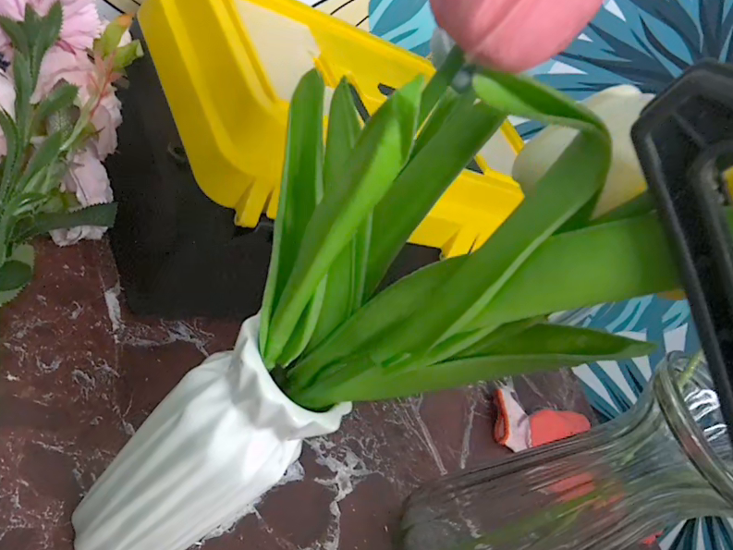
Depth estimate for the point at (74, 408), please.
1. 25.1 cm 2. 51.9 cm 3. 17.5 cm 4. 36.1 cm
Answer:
4
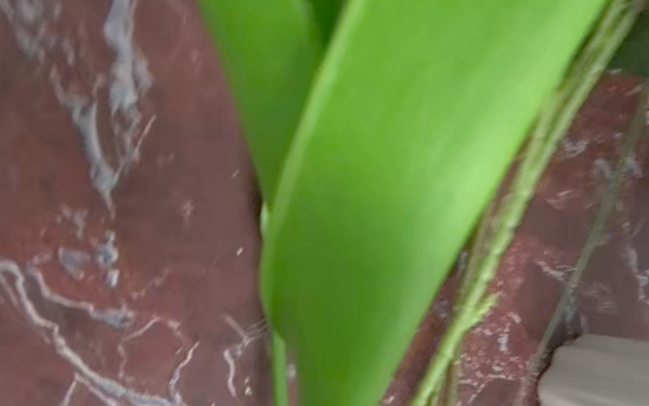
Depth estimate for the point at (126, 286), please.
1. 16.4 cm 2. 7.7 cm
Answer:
1
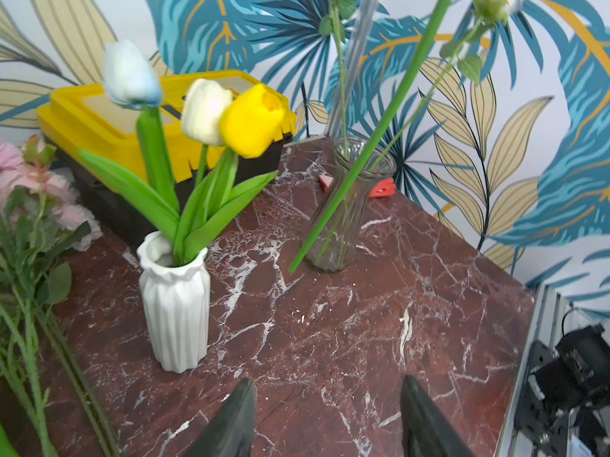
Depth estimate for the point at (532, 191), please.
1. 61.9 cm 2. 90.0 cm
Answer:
1
